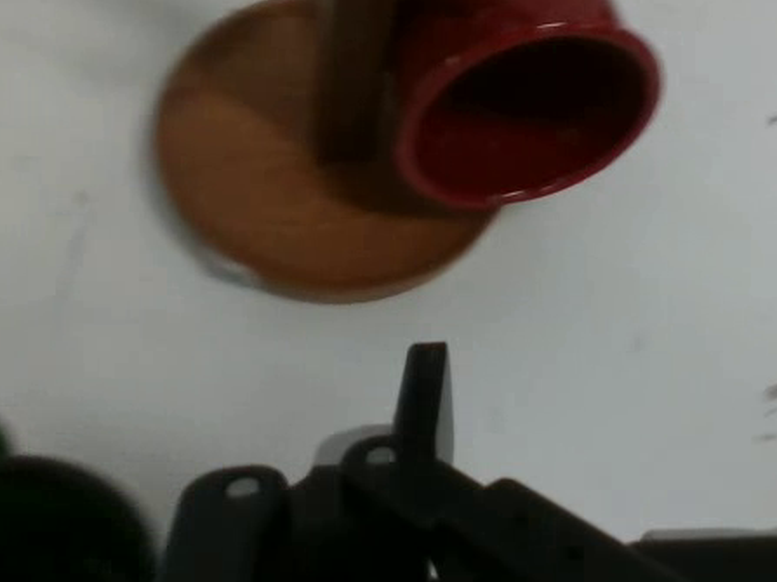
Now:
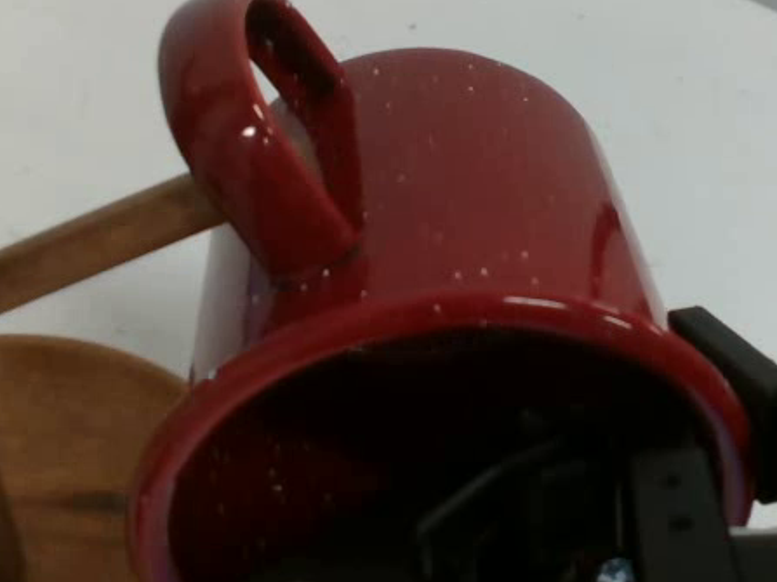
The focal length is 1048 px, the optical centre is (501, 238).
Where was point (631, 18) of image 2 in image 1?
out of view
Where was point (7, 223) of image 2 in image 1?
out of view
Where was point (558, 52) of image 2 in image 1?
out of view
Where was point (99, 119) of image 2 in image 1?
out of view
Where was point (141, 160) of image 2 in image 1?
out of view
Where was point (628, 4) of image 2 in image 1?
out of view
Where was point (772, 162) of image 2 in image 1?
out of view
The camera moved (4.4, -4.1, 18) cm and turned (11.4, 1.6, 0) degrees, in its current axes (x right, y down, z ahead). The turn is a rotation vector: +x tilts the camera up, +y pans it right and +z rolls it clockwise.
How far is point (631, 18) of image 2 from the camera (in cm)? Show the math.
In image 1: out of view, so can't triangulate
Depth by eye ≈ 47.4 cm
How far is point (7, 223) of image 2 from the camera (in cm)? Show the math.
In image 1: out of view, so can't triangulate
Depth by eye ≈ 33.5 cm
